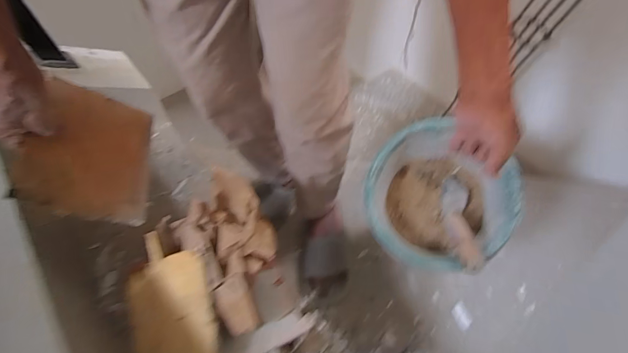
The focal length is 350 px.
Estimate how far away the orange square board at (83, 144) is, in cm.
50.8
